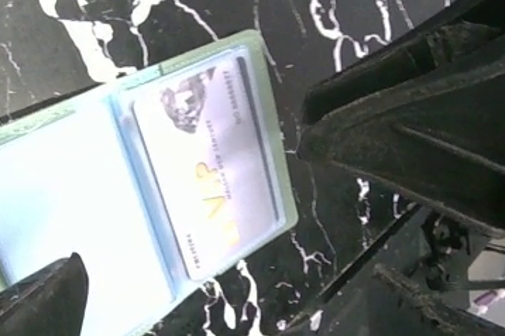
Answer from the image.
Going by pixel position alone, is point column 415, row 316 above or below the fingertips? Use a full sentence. In the photo, point column 415, row 316 is below the fingertips.
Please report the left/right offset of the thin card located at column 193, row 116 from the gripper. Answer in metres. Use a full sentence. The off-center distance of the thin card located at column 193, row 116 from the gripper centerline is 0.014 meters left.
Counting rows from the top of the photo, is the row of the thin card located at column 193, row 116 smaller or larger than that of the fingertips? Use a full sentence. The row number is smaller for the thin card located at column 193, row 116.
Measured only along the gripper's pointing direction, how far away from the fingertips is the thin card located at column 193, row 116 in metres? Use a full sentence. For the fingertips to be even with the thin card located at column 193, row 116, the arm must advance 0.099 meters.
